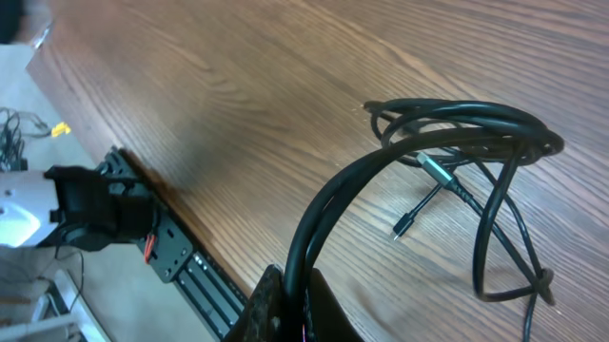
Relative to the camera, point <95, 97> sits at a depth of 59.0 centimetres.
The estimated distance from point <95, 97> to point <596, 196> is 75.8 centimetres.
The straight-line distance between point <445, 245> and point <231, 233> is 26.9 centimetres.
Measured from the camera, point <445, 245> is 32.7 centimetres away.
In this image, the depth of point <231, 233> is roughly 42.6 centimetres.
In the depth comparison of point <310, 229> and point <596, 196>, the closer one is point <310, 229>.
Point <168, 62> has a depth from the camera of 53.1 centimetres.
